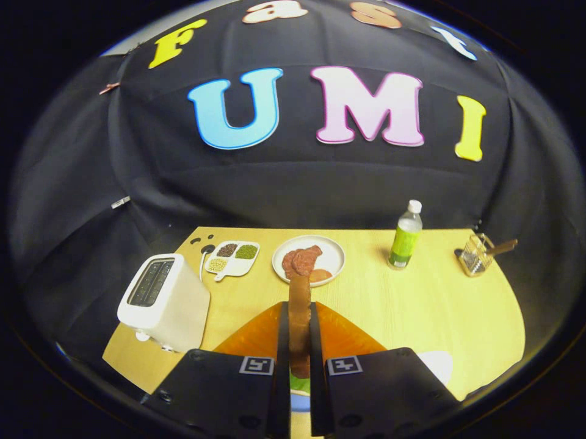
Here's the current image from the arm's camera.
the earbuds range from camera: Earbuds not found.
white plate in view: Yep.
sensor-to-wooden table @ x=425, y=305 distance: 35.4 cm.
green bottle (x, y): x=405, y=237
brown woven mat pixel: Can't see any brown woven mat.
the white toaster camera distance: 25.8 cm.
